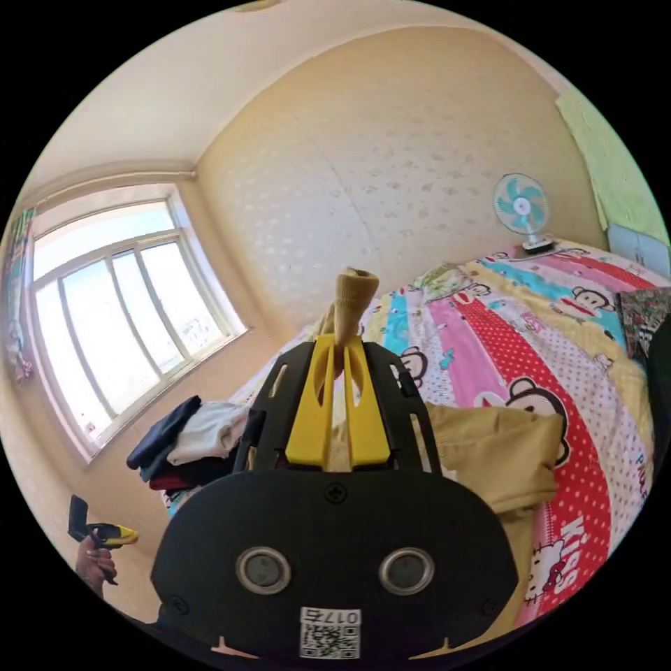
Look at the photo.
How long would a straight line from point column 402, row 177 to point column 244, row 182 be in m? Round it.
Best guess: 1.4 m.
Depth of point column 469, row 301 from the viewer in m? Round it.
The depth is 0.7 m.
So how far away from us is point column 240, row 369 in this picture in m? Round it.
Somewhere near 1.6 m.
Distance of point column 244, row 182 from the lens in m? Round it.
That's 1.3 m.
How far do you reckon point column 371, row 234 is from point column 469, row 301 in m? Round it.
That's roughly 0.9 m.
